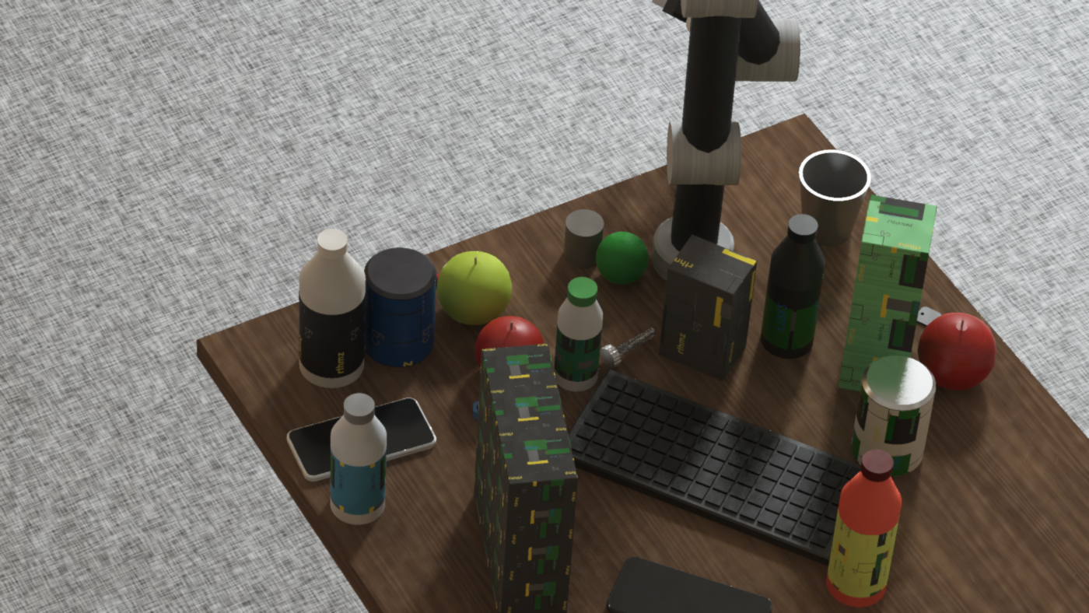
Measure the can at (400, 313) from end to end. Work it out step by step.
Physical size ≈ 12.6 cm
Opposite edges: (400, 247), (400, 366)
Size in pixels = 366 − 247 = 119 px
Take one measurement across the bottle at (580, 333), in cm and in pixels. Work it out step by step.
Physical size ≈ 4.4 cm
Opposite edges: (557, 332), (600, 335)
Size in pixels = √((600 − 557)² + (335 − 332)²) = 43 px
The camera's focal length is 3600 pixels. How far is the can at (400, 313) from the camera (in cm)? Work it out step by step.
Depth = focal length × physical size ÷ size in pixels = 3600 × 12.6 ÷ 119 = 381.2 cm
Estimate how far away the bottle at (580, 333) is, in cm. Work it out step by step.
Depth = focal length × physical size ÷ size in pixels = 3600 × 4.4 ÷ 43 = 368.4 cm
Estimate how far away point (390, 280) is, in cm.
366.2
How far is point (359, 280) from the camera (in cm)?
362.4
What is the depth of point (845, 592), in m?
3.529
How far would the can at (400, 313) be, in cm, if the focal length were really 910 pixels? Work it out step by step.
Depth = focal length × physical size ÷ size in pixels = 910 × 12.6 ÷ 119 = 96.4 cm
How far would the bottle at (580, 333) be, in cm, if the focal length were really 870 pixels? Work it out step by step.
Depth = focal length × physical size ÷ size in pixels = 870 × 4.4 ÷ 43 = 89.0 cm
